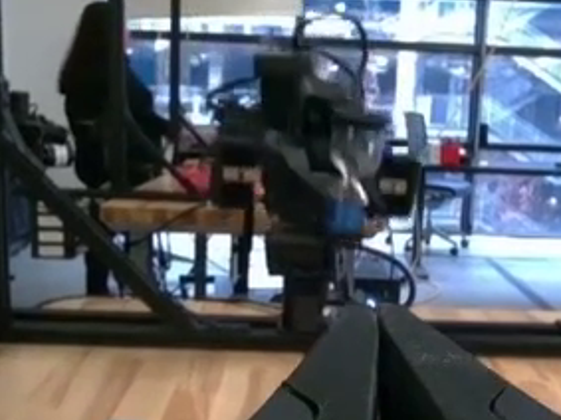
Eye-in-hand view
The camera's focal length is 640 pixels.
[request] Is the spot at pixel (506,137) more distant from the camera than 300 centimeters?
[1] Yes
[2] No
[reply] [1]
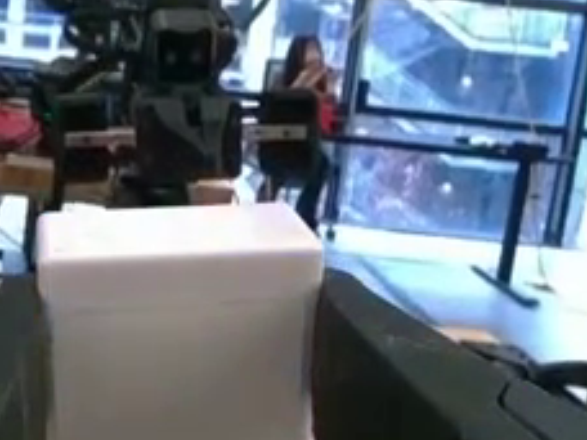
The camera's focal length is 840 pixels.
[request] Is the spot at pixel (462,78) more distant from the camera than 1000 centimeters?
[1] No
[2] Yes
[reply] [1]
